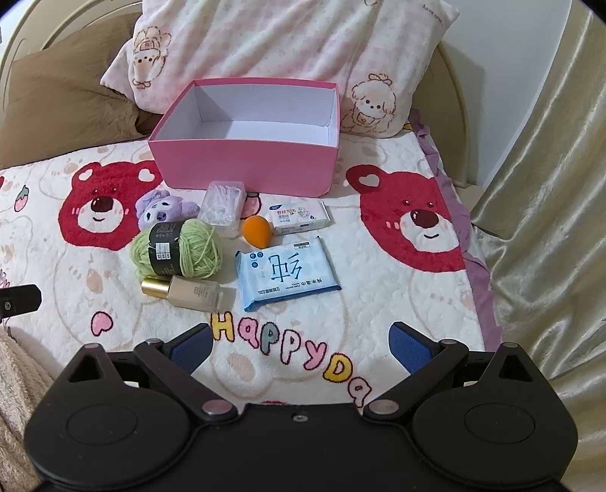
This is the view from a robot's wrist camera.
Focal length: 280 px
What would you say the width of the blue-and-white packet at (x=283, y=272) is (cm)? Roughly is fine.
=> Looks like 7 centimetres.
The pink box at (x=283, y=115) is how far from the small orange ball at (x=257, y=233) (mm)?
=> Looks like 294 millimetres.
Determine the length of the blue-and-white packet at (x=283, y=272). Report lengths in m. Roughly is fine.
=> Probably 0.12 metres.
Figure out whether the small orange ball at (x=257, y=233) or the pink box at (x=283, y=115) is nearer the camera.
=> The small orange ball is closest.
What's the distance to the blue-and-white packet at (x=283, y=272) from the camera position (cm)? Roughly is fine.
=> Maybe 36 centimetres.
